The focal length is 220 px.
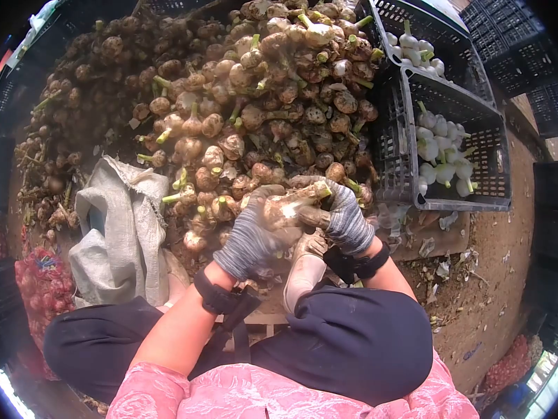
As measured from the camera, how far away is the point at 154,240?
0.409 m

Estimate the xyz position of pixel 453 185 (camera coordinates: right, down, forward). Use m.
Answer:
(0.556, -0.084, 0.514)

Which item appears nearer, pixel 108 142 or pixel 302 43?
pixel 302 43

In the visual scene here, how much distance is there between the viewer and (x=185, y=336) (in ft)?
0.708

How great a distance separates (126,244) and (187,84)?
377mm

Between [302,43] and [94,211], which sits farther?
[94,211]

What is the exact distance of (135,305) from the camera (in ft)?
1.115

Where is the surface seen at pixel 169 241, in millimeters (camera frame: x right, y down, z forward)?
(-291, 81, 513)

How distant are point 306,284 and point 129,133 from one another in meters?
0.617

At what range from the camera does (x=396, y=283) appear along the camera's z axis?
0.898ft

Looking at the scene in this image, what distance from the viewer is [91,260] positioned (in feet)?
1.234

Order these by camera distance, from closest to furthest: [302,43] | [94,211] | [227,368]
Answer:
[227,368] → [302,43] → [94,211]

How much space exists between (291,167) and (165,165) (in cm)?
32.1

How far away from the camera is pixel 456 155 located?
46.8 centimetres

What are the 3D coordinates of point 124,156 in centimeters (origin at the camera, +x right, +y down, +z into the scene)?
(-44.3, -15.8, 48.7)

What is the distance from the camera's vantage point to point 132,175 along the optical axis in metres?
0.430

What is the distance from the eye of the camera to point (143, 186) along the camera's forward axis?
0.426 metres

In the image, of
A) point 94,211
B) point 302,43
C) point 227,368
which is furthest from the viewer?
point 94,211

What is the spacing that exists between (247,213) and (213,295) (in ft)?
0.362

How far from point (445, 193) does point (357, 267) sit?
49.3 cm

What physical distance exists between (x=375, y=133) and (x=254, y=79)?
0.322 meters

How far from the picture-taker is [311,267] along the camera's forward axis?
47.7 cm

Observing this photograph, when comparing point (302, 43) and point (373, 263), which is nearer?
point (373, 263)
